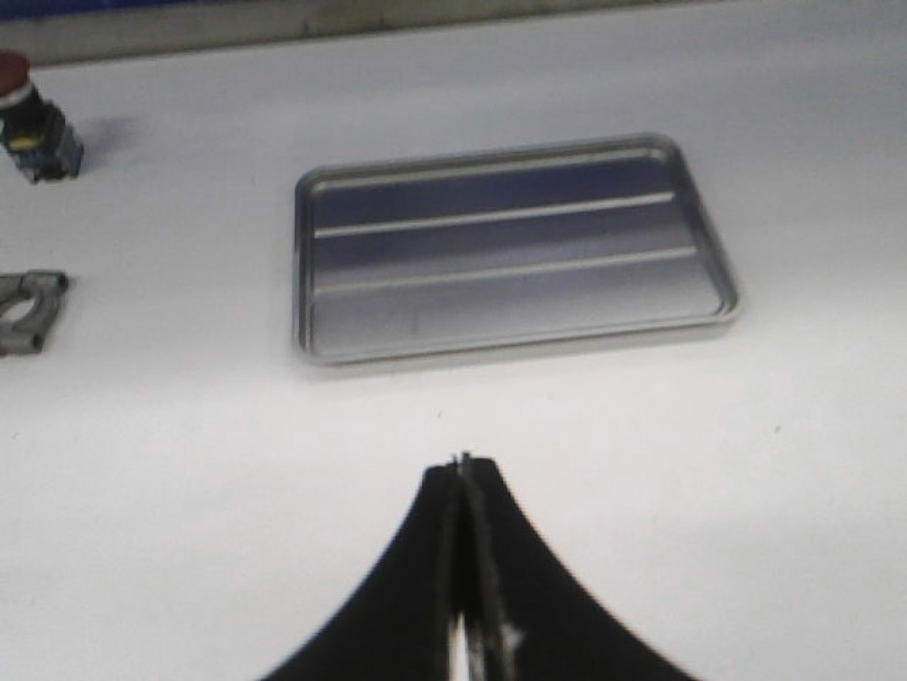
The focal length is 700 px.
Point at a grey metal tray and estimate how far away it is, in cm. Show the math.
Position in the image: (577, 240)
Endpoints: (298, 269), (709, 225)
Apparent span = sqrt((709 - 298)^2 + (269 - 225)^2) = 413 px
Physical span: about 23.3 cm
Distance from the camera = focal length * physical span / apparent span = 700 * 23.3 / 413 = 39.5 cm
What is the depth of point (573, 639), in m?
0.067
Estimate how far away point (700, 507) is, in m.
0.308
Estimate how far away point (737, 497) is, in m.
0.310
